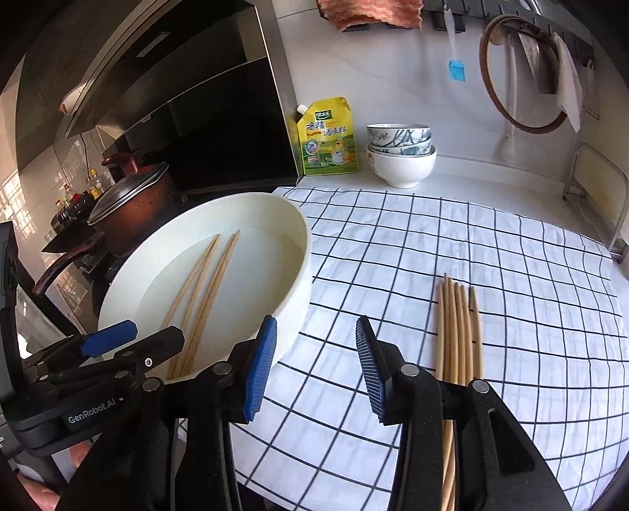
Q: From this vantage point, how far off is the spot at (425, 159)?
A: 34.5 centimetres.
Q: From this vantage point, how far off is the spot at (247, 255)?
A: 31.3 centimetres.
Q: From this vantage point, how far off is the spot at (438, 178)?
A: 43.3 centimetres.
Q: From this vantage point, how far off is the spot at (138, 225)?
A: 30.4 centimetres.
